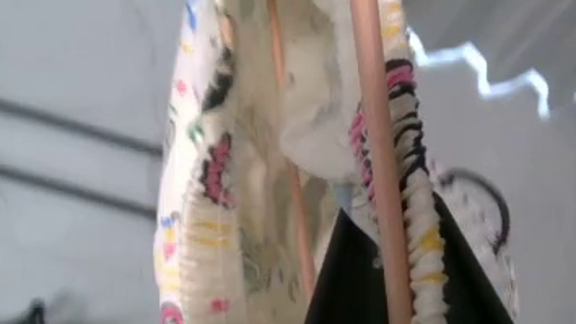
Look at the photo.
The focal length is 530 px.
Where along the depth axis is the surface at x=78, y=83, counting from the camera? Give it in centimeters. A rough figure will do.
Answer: 127 centimeters or so.
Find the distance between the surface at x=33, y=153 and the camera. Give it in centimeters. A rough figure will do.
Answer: The camera is 119 centimeters from the surface at x=33, y=153.
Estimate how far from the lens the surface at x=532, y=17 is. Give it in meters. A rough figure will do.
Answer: Looks like 1.27 meters.
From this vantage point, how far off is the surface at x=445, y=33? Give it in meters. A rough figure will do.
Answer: Approximately 1.38 meters.
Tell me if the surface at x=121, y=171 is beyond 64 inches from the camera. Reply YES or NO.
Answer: NO
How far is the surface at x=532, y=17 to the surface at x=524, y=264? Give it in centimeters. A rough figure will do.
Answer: It comes to 62 centimeters.
